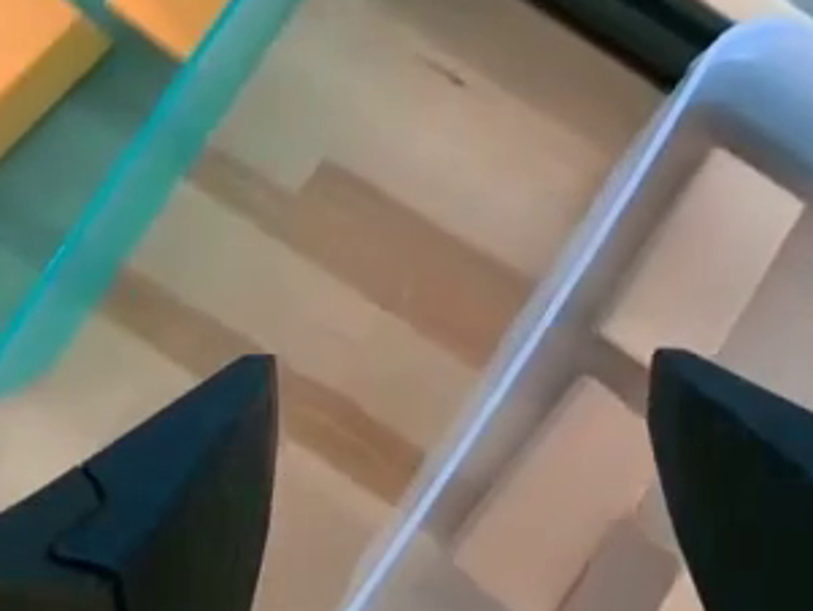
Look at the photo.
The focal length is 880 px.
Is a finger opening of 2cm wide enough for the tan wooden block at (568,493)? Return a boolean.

False

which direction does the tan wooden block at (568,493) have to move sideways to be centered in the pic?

Left.

